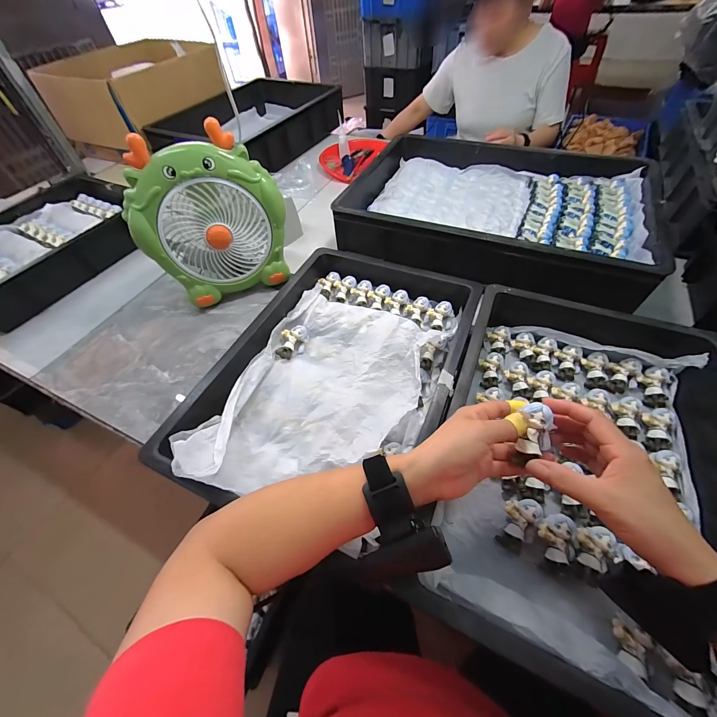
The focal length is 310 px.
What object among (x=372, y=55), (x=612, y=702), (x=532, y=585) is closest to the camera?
(x=612, y=702)

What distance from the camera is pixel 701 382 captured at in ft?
1.30

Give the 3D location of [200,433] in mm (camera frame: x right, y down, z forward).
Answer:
(-193, 91, 376)

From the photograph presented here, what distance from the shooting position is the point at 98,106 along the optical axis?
966 millimetres

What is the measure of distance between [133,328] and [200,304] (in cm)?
13.8

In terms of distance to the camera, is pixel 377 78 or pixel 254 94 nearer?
pixel 254 94

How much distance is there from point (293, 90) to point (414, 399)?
4.691 ft

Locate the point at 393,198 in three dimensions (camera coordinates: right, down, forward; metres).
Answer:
(0.081, -0.378, 0.723)

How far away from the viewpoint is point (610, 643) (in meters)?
0.29

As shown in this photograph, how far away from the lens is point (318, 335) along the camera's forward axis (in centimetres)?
51.5

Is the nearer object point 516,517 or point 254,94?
point 516,517

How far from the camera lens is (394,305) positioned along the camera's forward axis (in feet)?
1.76

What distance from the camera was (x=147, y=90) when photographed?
90.1 cm

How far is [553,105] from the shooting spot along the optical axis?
0.92 m

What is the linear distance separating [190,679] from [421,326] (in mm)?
472

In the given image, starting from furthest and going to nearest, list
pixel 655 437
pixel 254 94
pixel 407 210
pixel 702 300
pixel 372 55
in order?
1. pixel 372 55
2. pixel 254 94
3. pixel 407 210
4. pixel 702 300
5. pixel 655 437

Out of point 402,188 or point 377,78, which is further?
point 377,78

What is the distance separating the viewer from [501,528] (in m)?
0.36

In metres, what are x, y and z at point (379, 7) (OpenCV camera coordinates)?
(0.111, -1.847, 1.614)

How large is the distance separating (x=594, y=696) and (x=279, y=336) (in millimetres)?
497

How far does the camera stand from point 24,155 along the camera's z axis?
1.85 m

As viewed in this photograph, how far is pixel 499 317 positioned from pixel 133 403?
618mm

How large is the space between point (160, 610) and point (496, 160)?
37.39 inches
